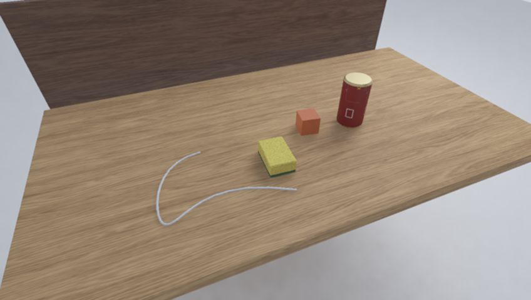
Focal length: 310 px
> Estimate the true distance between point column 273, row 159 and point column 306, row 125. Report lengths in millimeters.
149
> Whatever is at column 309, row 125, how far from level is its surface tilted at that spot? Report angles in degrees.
90
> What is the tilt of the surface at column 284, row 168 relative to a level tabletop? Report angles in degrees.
89
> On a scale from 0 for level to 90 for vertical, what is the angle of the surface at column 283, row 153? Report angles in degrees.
0
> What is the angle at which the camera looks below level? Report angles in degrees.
40
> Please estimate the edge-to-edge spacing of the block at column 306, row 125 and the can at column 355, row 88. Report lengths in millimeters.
62
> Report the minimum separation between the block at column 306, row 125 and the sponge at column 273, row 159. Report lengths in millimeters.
65
